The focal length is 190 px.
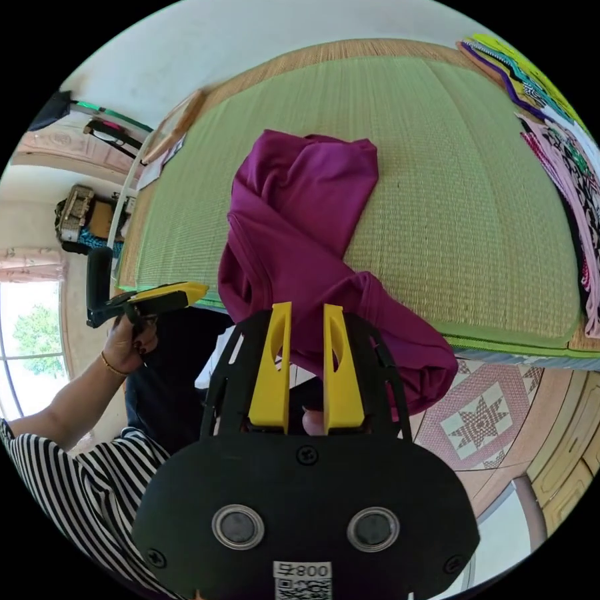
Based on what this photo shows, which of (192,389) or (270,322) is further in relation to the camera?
(192,389)

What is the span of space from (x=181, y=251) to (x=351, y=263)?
1.199ft

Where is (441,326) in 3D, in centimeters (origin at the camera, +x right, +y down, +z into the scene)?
(14.8, 2.6, 16.0)

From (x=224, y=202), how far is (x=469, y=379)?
0.944 metres

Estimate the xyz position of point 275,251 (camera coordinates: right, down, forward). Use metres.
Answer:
(-0.031, -0.060, 0.222)

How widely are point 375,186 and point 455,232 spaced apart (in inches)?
4.42

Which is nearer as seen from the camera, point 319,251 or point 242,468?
point 242,468

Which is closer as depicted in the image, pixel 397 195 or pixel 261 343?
pixel 261 343

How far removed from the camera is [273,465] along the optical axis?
1.55 inches

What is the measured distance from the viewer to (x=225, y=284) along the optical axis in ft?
0.819

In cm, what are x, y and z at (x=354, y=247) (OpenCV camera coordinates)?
(6.3, -6.3, 20.9)

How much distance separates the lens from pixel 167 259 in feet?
1.291

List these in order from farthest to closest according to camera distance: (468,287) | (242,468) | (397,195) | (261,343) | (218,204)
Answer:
(218,204) → (397,195) → (468,287) → (261,343) → (242,468)

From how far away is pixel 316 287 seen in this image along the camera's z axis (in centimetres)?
20.0

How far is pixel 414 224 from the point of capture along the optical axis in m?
0.181

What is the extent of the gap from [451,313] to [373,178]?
0.605ft

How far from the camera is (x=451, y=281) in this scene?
160mm

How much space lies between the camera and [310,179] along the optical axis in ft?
0.765

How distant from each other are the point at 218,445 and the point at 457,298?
227mm

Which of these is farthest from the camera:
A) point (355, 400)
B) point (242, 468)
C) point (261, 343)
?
point (261, 343)

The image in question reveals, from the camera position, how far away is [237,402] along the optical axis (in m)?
0.062

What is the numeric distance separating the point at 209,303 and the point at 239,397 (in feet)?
0.917

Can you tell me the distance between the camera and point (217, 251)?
1.015 feet
